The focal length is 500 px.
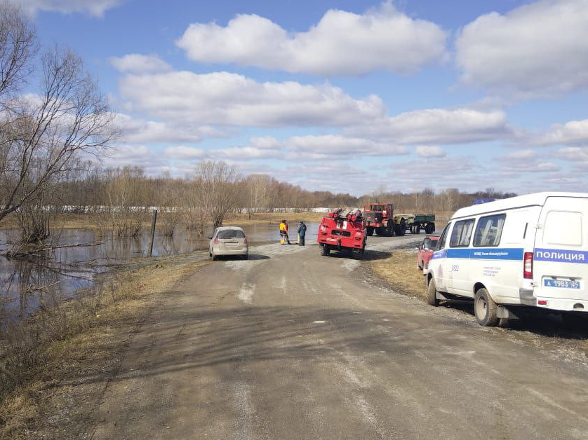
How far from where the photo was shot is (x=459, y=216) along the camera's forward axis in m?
11.7

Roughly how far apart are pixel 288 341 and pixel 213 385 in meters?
2.37

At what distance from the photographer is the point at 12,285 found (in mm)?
18639

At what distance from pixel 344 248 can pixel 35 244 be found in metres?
18.4

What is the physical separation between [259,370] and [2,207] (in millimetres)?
22877

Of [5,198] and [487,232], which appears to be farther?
[5,198]

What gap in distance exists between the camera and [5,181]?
23.6 metres

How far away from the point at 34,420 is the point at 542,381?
19.4ft

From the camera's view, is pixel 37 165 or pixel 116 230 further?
pixel 116 230

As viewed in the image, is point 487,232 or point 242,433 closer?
point 242,433

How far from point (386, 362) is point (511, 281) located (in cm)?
305

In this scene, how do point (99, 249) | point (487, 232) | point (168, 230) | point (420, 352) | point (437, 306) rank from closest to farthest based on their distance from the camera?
point (420, 352) → point (487, 232) → point (437, 306) → point (99, 249) → point (168, 230)

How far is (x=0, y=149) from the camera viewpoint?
893 inches

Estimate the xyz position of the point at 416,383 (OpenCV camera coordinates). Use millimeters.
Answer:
(1465, 1977, 6181)

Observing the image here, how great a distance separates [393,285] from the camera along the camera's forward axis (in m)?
16.7

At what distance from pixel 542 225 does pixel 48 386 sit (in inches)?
300

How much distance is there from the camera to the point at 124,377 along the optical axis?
20.7ft

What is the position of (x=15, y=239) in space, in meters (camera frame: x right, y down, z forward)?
(-19.78, 1.38, 33.94)

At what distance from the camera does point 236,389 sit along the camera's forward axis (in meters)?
5.83

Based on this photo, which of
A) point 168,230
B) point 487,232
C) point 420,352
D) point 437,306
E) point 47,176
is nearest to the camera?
point 420,352

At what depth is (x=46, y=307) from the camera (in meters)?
12.8

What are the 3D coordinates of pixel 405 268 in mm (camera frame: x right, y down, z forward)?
(4486, 1982, 20708)

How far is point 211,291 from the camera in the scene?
1394cm
